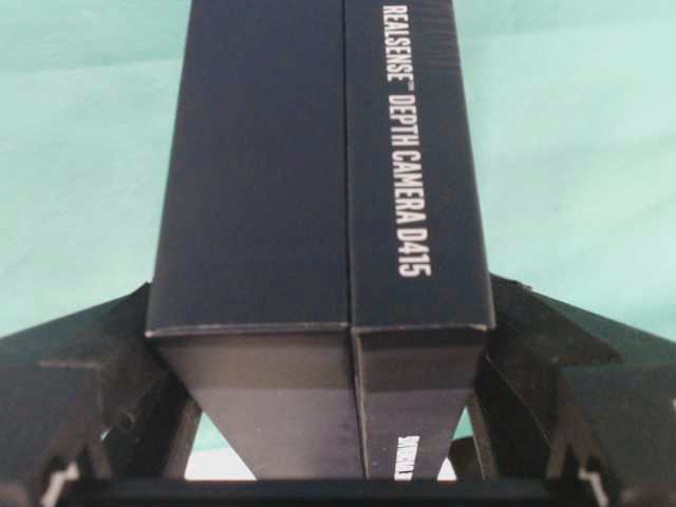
As far as I can tell, the point at [537, 131] is 31.8 cm from the camera.
A straight line from the point at [55, 285] to the point at [160, 393] would be 20.4 cm long.
The camera is separated from the point at [585, 195] by 34.2 cm.
Comparing the point at [644, 323] and the point at [189, 290], the smaller distance from the camera belongs to the point at [189, 290].
The vector from the point at [644, 323] to the point at [520, 74] has a length of 18.6 cm.
